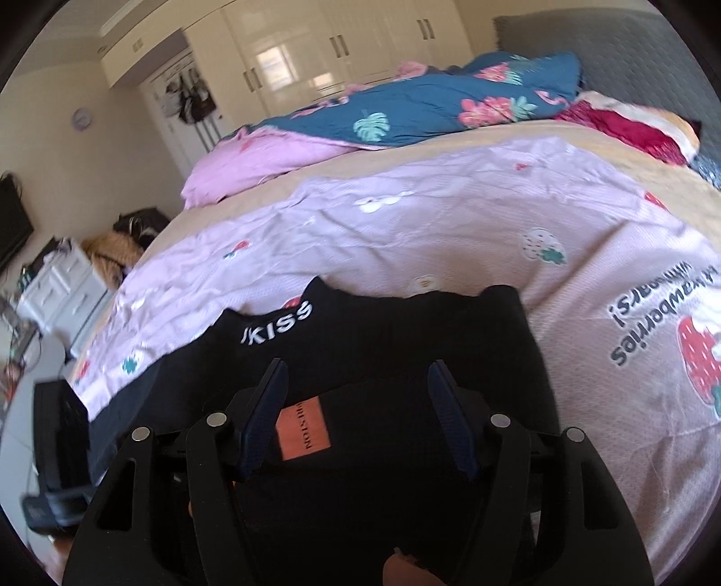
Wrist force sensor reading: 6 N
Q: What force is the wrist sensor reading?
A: The wrist force sensor reads 6 N.
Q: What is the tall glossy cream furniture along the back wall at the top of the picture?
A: A wardrobe
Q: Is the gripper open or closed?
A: Open
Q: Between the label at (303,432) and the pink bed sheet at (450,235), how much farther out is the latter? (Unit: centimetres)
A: 12.8 cm
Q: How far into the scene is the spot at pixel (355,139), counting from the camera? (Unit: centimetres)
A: 77.4 cm
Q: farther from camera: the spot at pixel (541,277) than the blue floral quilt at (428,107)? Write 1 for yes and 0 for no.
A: 0
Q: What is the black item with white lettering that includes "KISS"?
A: It is a black garment that looks like a long-sleeved top.
